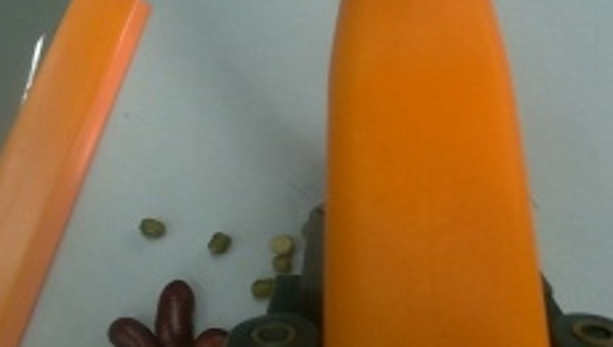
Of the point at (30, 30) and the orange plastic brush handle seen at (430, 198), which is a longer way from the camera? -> The point at (30, 30)
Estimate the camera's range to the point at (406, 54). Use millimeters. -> 79 mm
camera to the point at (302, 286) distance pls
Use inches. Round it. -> 4 in
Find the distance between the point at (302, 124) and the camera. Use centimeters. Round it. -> 14 cm
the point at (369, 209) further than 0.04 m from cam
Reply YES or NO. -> YES
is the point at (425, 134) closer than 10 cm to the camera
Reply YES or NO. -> YES
